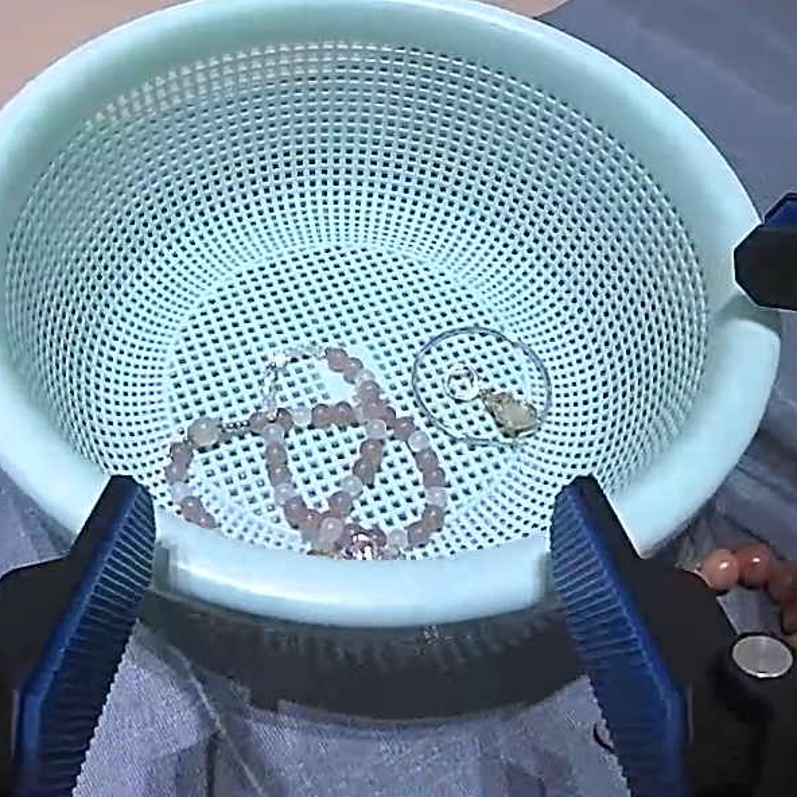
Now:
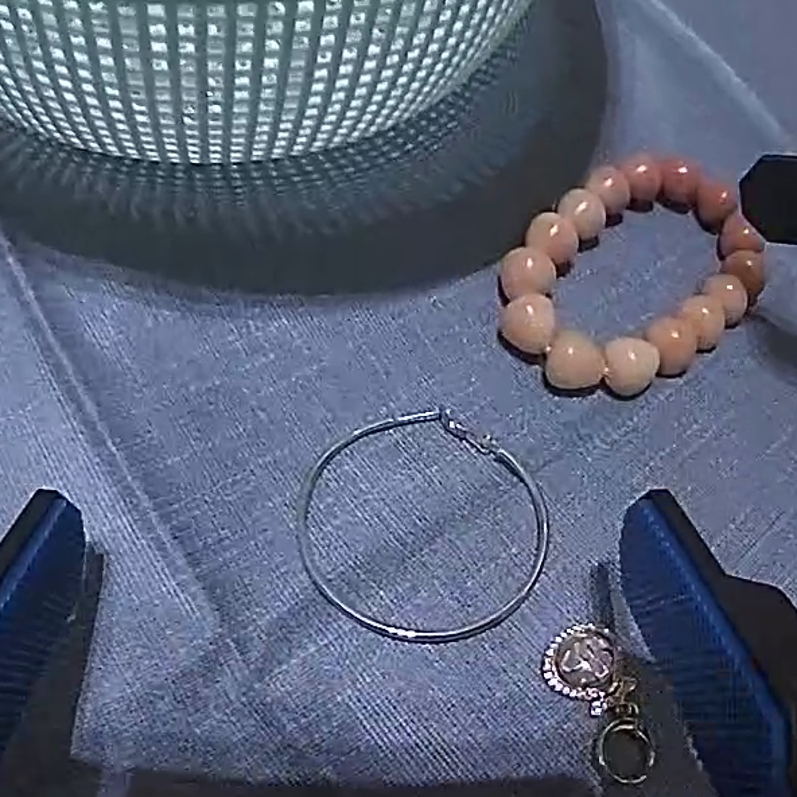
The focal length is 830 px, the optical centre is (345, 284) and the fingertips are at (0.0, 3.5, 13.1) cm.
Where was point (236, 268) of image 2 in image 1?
[388, 701]
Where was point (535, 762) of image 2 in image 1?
out of view
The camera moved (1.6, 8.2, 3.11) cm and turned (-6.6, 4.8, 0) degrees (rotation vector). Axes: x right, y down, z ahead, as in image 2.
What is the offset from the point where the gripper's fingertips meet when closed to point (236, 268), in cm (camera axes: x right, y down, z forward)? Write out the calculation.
Match in image 1: (388, 701)
Lens distortion: too large to triangulate
Depth by eye ≈ 16.5 cm
Right of the camera = (x − centre x) × depth ÷ focal length = (236 − 345) × 16.5 ÷ 830 = -2.2 cm
Down from the camera = (y − centre y) × depth ÷ focal length = (268 − 284) × 16.5 ÷ 830 = -0.3 cm
From the fingertips = (right, down, depth) − fingertips = (-2.2, -0.3, 16.5) − (0.0, 3.5, 13.1) = (-2.2, -3.8, 3.4) cm
Between the fingers? no
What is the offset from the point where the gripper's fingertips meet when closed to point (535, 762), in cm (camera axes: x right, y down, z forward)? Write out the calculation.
Match in image 1: out of view, so can't triangulate
Depth by eye ≈ 11.3 cm
Right of the camera ≈ 3.0 cm
Down from the camera ≈ 7.6 cm
From the fingertips = (right, down, depth) − fingertips = (3.0, 7.6, 11.3) − (0.0, 3.5, 13.1) = (3.0, 4.1, -1.8) cm
Between the fingers? no
